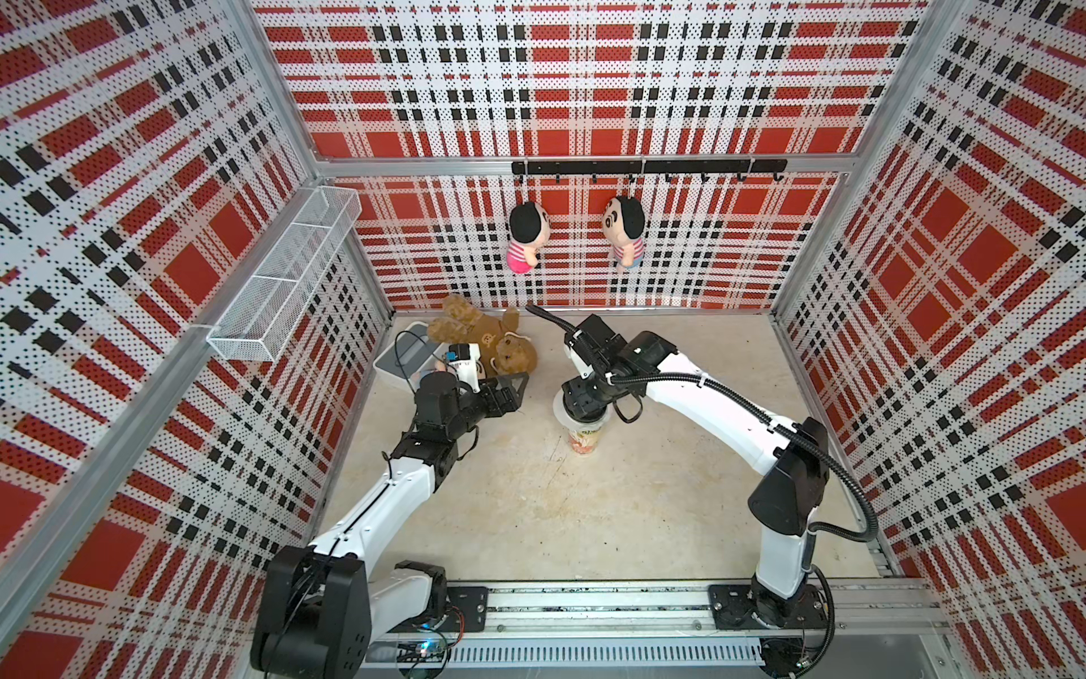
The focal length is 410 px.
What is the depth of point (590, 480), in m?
0.92
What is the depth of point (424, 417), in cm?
63.6
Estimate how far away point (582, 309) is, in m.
1.29
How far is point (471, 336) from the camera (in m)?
1.08
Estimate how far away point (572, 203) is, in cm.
102.1
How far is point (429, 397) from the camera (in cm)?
62.0
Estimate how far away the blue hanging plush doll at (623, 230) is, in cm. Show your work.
Real span: about 15.7 cm
Endpoints: (623, 195), (623, 265)
Span in the image = 265 - 195 = 70 px
Depth = focal length * real span / span in the image = 410 * 15.7 / 70 = 92.0 cm
